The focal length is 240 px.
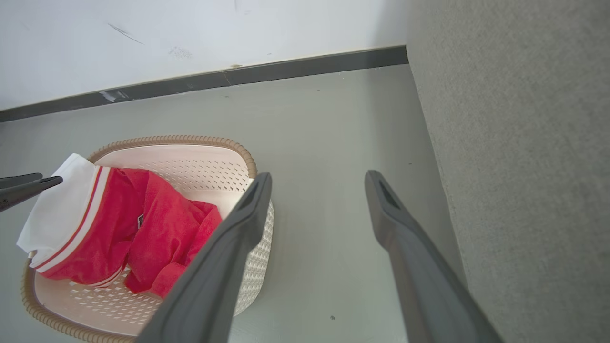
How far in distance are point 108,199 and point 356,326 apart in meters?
0.389

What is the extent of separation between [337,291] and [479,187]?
9.43 inches

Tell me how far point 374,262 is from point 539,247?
238 mm

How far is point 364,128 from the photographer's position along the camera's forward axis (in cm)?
44.8

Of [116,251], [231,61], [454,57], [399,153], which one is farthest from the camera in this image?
[231,61]

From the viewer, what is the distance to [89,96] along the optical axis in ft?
2.062

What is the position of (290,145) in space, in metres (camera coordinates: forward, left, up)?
(0.464, 0.028, 0.043)

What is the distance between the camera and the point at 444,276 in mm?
61

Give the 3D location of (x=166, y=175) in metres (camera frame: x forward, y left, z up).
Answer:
(0.395, 0.232, -0.014)

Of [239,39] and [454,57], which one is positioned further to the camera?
[239,39]

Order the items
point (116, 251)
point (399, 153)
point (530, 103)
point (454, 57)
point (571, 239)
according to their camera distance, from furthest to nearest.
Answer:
point (399, 153), point (116, 251), point (454, 57), point (530, 103), point (571, 239)

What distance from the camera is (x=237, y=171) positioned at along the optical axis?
34.4 cm

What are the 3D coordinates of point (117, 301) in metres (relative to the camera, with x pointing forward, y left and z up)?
(0.310, 0.253, -0.182)

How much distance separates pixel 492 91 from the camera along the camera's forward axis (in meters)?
0.161

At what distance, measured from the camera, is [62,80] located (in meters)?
0.582

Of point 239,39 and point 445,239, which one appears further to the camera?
point 239,39

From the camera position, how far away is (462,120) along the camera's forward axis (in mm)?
201

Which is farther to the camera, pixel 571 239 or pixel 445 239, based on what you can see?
pixel 445 239

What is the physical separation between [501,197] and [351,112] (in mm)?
341

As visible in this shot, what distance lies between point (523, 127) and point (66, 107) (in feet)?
3.230

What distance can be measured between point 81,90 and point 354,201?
75.7 centimetres

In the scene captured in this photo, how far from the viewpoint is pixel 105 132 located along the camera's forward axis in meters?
0.593

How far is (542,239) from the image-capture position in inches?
4.93
